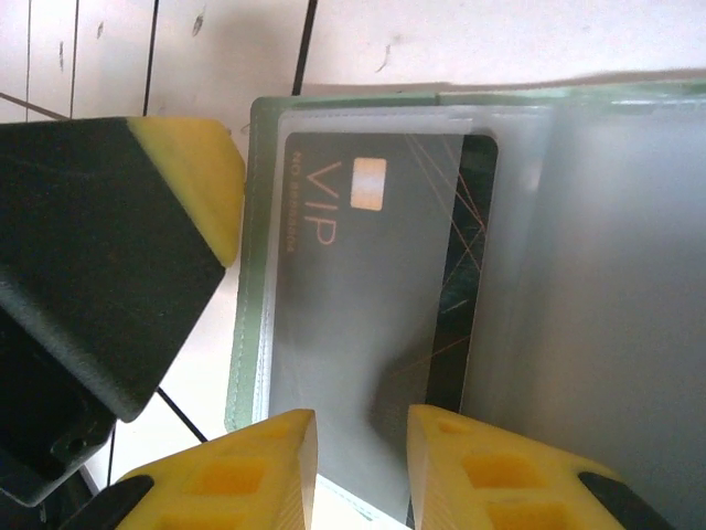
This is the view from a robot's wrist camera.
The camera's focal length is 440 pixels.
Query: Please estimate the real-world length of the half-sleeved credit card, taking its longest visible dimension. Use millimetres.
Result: 92 millimetres.
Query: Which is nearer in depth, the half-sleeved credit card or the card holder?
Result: The half-sleeved credit card is closer.
